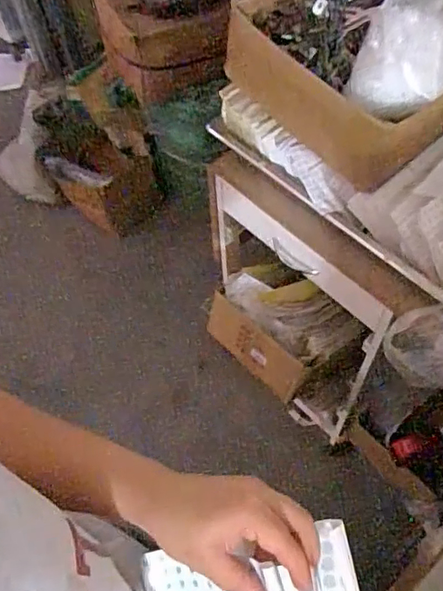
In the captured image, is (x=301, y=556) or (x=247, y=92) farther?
(x=247, y=92)

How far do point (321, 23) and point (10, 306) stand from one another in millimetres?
1041

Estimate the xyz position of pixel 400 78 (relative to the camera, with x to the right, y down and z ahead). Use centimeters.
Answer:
(24.0, -28.3, 74.4)

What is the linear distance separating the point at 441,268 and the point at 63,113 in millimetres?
1430

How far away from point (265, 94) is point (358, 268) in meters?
0.32

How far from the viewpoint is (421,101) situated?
76.5 cm

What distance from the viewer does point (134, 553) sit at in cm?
40.3

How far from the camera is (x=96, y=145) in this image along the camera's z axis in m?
1.82

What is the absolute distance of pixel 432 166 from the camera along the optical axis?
0.82 meters

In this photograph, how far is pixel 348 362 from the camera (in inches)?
40.47

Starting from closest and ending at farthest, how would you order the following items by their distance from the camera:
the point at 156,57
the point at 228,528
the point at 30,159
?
1. the point at 228,528
2. the point at 156,57
3. the point at 30,159

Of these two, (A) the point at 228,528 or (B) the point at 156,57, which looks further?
(B) the point at 156,57

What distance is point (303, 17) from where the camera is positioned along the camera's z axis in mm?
866

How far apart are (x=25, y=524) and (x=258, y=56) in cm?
73.2

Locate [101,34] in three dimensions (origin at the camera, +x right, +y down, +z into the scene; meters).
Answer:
(-0.333, -0.720, 1.638)

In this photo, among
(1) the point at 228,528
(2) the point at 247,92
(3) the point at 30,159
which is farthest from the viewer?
(3) the point at 30,159

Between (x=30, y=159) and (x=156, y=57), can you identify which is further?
(x=30, y=159)

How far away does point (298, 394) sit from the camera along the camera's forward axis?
1075mm

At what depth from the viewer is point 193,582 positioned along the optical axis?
40.5 cm

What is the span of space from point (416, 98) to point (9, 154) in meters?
1.51

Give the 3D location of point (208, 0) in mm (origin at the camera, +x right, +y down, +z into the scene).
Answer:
(-26, -700, 1402)

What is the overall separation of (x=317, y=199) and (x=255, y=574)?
588mm

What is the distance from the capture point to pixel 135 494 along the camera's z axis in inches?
14.52
